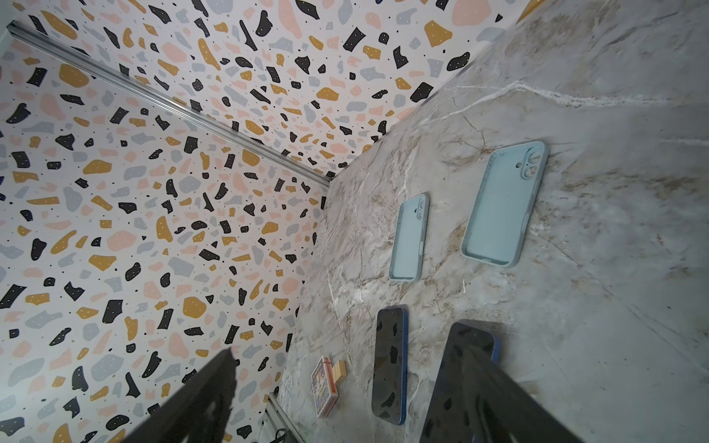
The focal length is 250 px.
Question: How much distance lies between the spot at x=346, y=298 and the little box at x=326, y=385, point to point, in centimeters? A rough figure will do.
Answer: 17 cm

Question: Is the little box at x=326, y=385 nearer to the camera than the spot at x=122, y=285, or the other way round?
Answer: the little box at x=326, y=385

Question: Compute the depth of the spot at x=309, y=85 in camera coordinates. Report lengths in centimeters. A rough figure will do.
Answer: 65 cm

